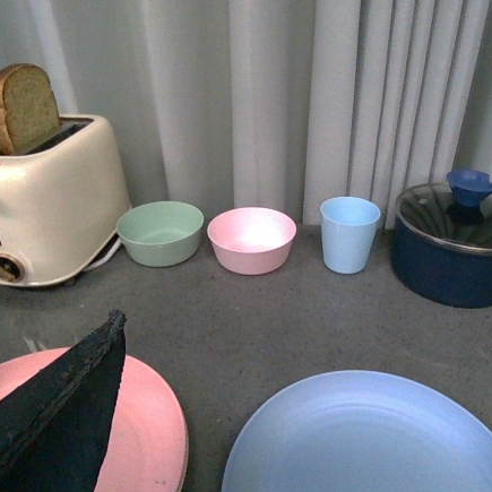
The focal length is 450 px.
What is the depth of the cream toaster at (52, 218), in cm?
52.2
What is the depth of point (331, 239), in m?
0.561
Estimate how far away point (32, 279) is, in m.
0.522
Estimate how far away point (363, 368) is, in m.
0.448
